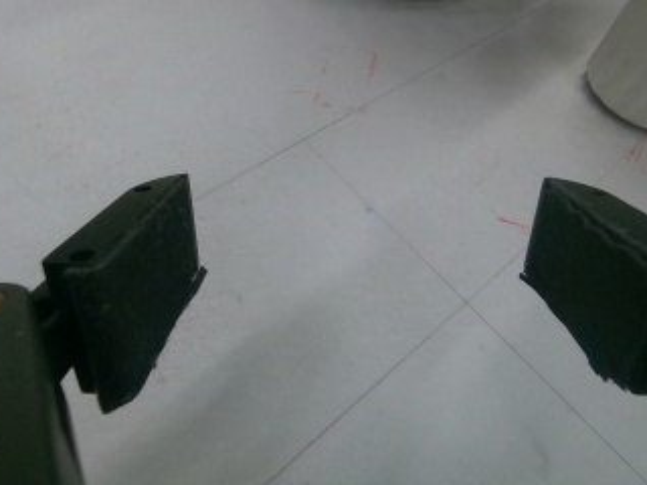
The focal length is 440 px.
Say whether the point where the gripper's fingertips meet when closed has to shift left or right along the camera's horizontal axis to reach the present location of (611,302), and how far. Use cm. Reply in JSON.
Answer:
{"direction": "right", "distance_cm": 4.3}

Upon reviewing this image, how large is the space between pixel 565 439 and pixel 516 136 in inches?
4.97

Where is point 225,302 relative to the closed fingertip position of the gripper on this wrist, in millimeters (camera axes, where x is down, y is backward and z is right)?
(24, -38, -40)

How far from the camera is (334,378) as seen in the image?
0.446ft

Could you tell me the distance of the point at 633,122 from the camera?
19.8cm

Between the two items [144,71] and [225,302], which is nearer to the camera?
[225,302]

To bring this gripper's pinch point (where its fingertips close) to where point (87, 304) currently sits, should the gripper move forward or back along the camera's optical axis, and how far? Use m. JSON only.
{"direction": "back", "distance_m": 0.037}

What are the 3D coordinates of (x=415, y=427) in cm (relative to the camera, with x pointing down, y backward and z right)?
(5.5, -13.0, 2.8)

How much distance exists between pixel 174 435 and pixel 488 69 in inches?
8.23

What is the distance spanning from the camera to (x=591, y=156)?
0.632ft

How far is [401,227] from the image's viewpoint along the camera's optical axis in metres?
0.166

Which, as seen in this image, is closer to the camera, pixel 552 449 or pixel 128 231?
pixel 128 231

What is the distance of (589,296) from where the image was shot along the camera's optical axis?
0.262ft

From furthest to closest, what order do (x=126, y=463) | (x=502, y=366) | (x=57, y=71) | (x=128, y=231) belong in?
(x=57, y=71), (x=502, y=366), (x=126, y=463), (x=128, y=231)

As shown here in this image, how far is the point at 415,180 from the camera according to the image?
17.8 centimetres

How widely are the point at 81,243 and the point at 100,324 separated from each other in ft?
0.048

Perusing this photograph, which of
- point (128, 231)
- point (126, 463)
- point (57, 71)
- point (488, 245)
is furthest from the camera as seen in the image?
point (57, 71)

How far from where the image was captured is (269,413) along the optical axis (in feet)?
0.424

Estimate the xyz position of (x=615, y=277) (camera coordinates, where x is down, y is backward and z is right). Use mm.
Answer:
(6, -73, 50)

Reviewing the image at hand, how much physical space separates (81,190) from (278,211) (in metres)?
0.072

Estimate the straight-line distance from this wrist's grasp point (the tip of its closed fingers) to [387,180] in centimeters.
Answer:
7.5

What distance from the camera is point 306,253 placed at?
158 millimetres

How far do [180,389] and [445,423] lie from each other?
8.0cm

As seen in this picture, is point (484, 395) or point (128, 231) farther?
point (484, 395)

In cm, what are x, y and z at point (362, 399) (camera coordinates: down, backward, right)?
(4.8, -13.3, 1.2)

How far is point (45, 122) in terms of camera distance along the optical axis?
0.178 meters

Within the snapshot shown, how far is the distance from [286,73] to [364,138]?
0.051 m
